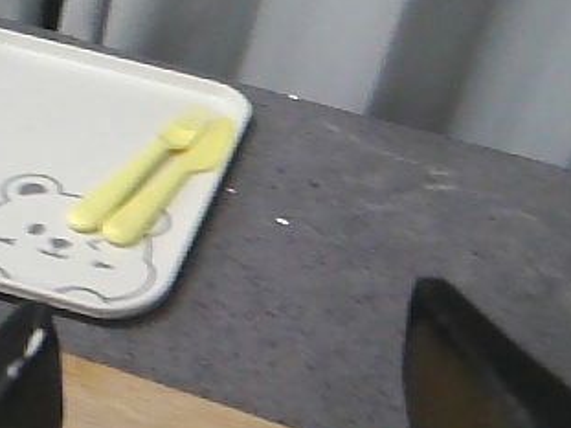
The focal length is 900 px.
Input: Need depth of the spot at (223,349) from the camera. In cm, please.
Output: 46.4 cm
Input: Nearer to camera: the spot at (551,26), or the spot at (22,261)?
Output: The spot at (22,261)
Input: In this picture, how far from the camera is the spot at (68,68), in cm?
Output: 65.7 cm
